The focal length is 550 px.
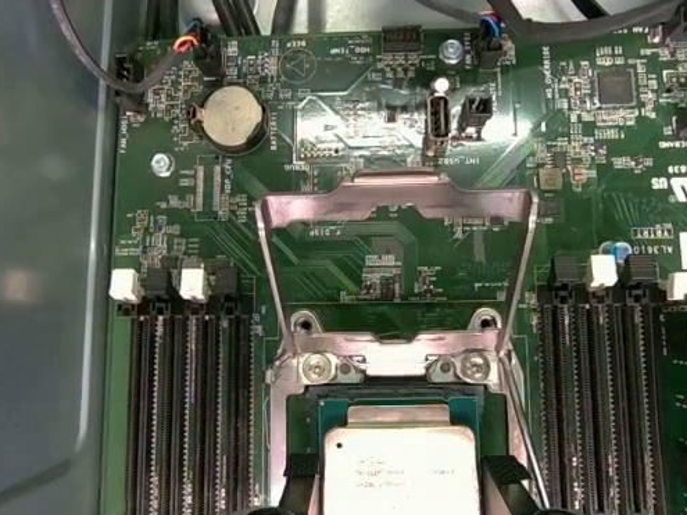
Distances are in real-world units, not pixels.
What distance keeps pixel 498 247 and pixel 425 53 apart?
6.8cm

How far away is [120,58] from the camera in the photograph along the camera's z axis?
174 mm

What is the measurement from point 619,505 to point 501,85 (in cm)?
13.1

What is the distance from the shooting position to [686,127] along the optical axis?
166 mm

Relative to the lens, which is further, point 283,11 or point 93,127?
point 283,11

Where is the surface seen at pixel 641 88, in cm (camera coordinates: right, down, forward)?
(9.6, -5.4, 17.0)

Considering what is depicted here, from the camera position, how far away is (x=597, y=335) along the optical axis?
0.160 meters

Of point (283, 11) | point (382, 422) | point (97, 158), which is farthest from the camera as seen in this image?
point (283, 11)

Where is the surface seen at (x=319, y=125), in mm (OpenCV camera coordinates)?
(-8, -43, 177)

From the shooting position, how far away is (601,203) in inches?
6.58

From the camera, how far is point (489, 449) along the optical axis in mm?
161

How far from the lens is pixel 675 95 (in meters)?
0.169

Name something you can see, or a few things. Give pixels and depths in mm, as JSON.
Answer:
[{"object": "green circuit board", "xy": [374, 246], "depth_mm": 172}]

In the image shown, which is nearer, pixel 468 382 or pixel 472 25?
pixel 468 382

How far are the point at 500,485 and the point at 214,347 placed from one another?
0.090 m

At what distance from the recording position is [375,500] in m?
0.148

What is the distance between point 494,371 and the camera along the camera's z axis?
16.0 cm

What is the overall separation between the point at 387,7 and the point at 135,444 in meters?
0.169
